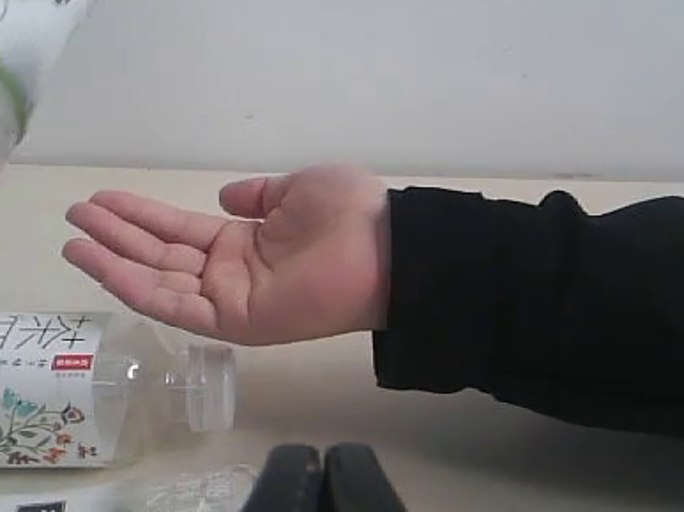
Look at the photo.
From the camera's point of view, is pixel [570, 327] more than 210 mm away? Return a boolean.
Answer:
True
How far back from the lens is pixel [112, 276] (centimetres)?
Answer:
35.8 cm.
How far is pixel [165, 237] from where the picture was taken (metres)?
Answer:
0.378 m.
